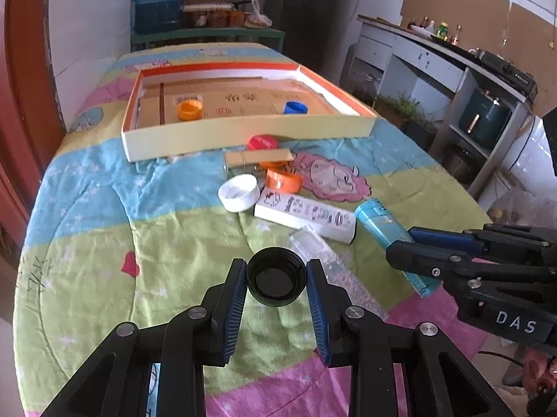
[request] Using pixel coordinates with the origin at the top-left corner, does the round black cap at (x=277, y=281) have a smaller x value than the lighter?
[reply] yes
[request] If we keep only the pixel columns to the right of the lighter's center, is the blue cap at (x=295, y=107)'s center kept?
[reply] no
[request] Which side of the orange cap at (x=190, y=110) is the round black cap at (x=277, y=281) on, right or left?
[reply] right
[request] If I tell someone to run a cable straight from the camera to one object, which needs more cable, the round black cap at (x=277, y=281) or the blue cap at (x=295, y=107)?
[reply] the blue cap
